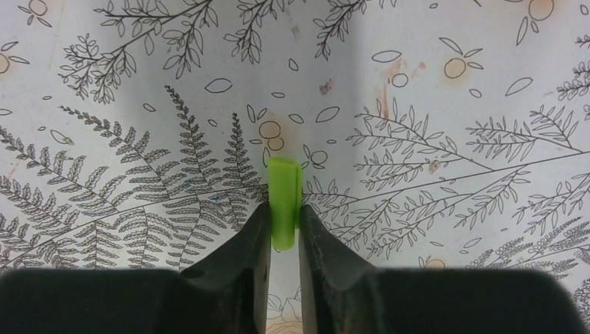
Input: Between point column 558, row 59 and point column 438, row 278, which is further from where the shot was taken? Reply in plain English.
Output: Looking at point column 438, row 278 and point column 558, row 59, the one further back is point column 558, row 59.
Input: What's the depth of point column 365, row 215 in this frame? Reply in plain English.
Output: Judging by eye, point column 365, row 215 is 155 millimeters from the camera.
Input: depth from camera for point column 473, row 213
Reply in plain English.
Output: The range from the camera to point column 473, row 213 is 159 millimeters.
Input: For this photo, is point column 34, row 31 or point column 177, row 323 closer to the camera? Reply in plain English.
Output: The nearer to the camera, of point column 34, row 31 and point column 177, row 323, is point column 177, row 323.
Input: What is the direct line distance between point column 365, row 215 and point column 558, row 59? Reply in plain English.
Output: Between point column 365, row 215 and point column 558, row 59, the distance is 101 millimeters.
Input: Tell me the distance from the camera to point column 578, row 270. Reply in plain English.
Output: Along the camera's viewing axis, point column 578, row 270 is 175 millimeters out.
